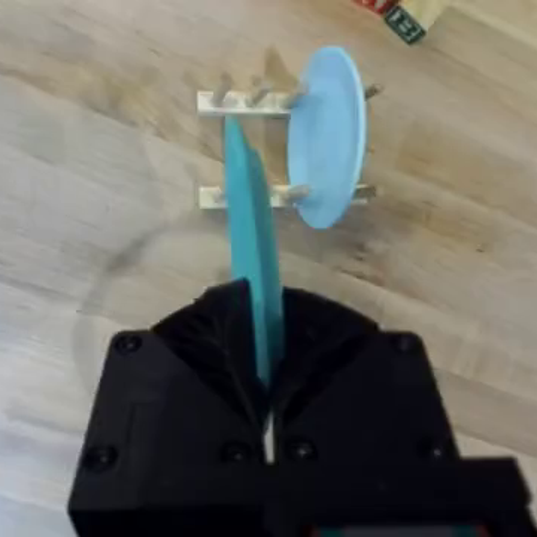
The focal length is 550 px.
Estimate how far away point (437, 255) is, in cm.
44.3
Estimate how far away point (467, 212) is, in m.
0.445
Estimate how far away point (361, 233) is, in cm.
43.0
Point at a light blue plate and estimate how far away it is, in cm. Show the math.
Location: (330, 114)
Edges: (327, 48), (327, 227)
Apparent size = 227 − 48 = 179 px
Real size ≈ 11.1 cm
Distance from the camera = focal length × real size ÷ apparent size = 550 × 11.1 ÷ 179 = 34.1 cm
